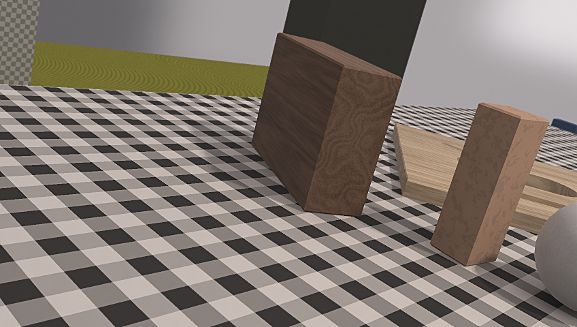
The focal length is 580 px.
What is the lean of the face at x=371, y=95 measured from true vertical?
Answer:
0°.
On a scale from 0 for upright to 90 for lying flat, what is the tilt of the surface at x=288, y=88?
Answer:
0°.
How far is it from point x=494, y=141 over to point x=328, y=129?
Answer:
6.0 cm.
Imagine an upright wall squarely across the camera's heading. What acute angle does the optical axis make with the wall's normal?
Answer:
16°.
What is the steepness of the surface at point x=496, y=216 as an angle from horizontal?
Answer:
90°.
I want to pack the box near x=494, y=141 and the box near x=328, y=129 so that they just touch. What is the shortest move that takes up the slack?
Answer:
2.9 cm.
